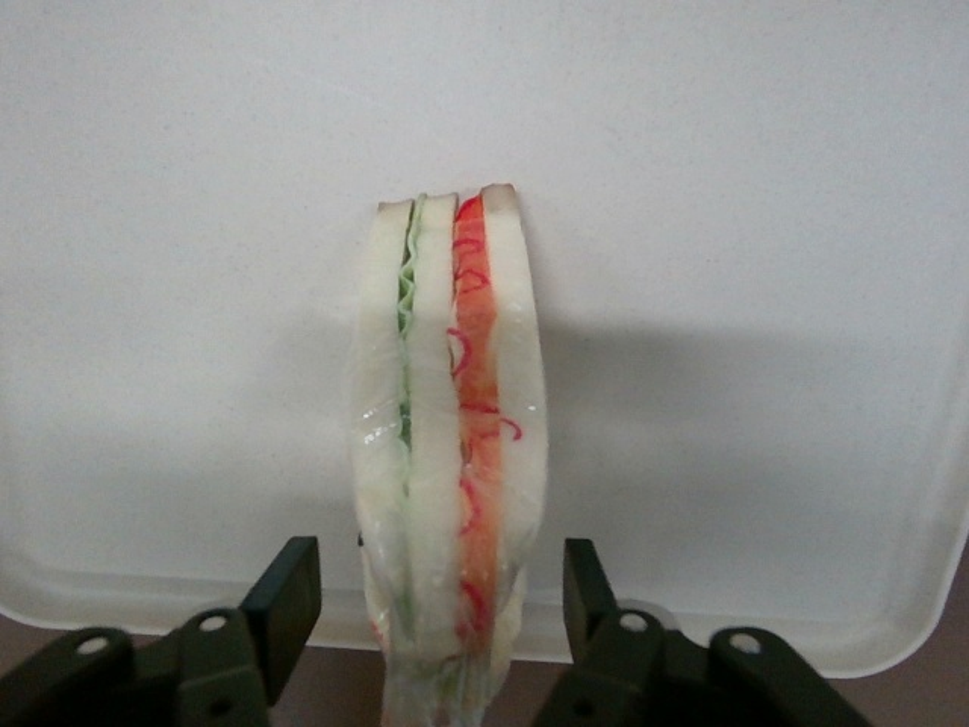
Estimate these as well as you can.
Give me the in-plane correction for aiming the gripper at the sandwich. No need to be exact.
right: 0 centimeters, then up: 4 centimeters
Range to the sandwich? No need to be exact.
about 15 centimeters
